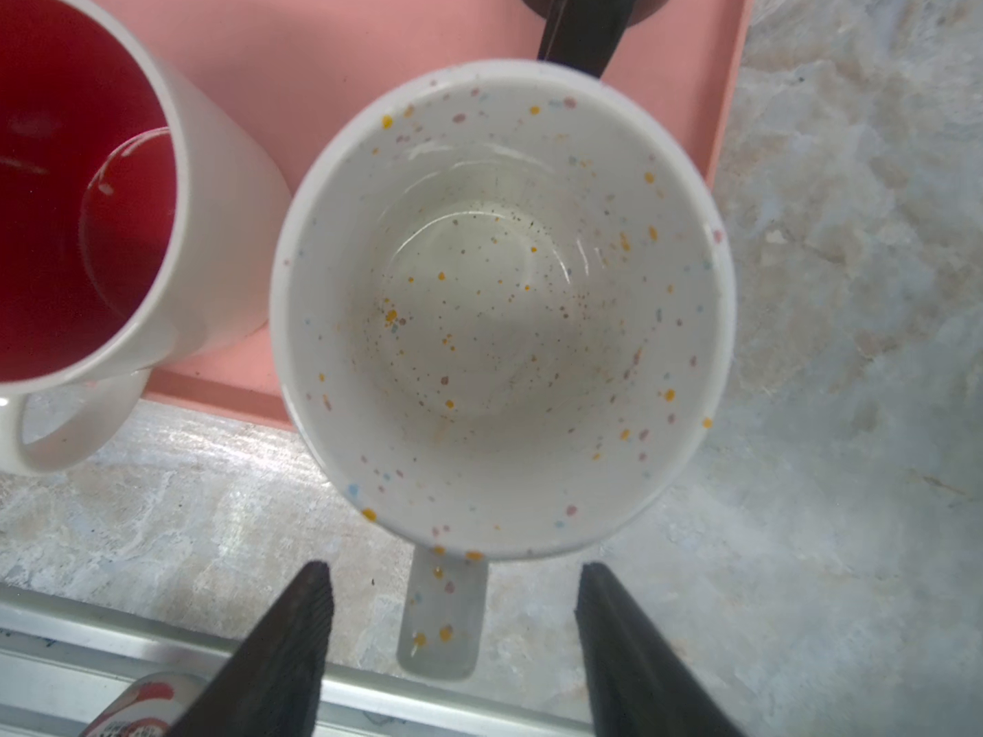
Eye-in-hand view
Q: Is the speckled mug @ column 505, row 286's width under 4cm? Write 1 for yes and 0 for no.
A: 0
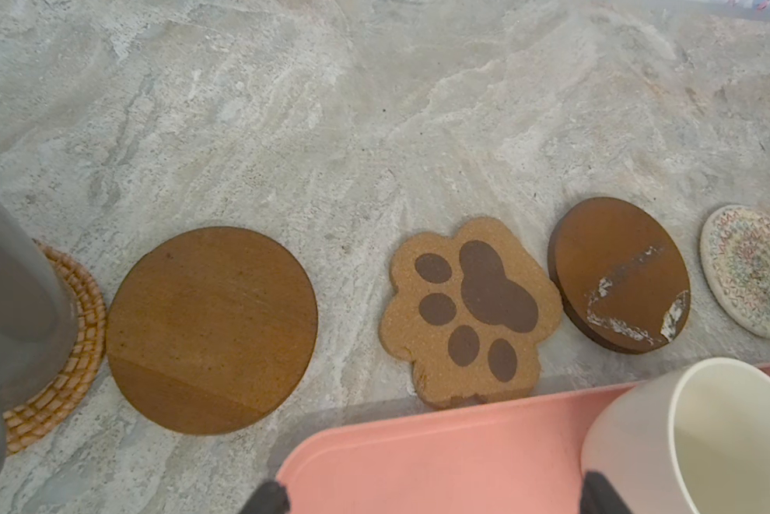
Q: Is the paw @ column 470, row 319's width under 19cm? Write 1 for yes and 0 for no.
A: 1
